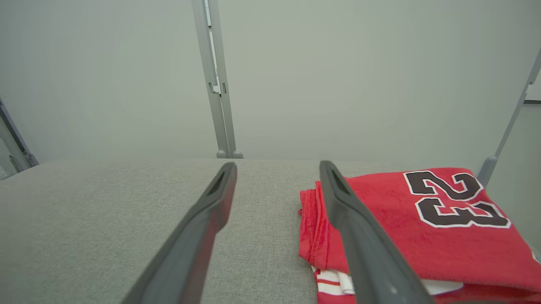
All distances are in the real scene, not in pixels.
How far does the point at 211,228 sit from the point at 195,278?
17 mm

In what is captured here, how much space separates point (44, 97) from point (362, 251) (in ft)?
4.220

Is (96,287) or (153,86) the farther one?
(153,86)

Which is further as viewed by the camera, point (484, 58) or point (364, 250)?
point (484, 58)

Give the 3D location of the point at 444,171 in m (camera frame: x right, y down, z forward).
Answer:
(0.230, 0.027, 0.268)

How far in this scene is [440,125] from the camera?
699mm

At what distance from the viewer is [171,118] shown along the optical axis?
82.1 cm

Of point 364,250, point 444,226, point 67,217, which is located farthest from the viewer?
point 67,217

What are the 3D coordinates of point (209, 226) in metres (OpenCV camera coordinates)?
(-0.022, 0.027, 0.075)

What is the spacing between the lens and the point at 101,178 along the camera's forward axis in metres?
0.442

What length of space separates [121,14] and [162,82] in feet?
0.804

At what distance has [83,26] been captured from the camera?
0.705 meters

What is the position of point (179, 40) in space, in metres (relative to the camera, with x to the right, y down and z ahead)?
(-0.302, -0.370, 0.693)

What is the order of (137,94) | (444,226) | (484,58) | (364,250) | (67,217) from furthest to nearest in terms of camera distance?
(137,94) → (484,58) → (67,217) → (444,226) → (364,250)

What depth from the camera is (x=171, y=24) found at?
2.209 feet

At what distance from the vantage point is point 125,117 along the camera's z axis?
0.843 metres

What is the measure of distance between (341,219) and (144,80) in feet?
2.926

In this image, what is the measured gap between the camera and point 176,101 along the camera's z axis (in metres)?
0.789

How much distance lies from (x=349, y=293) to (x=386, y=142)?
2.186 feet

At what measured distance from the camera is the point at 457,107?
0.668 metres

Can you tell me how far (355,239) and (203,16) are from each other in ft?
2.548

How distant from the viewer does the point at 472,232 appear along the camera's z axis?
0.628 feet

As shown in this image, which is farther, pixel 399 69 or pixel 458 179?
pixel 399 69
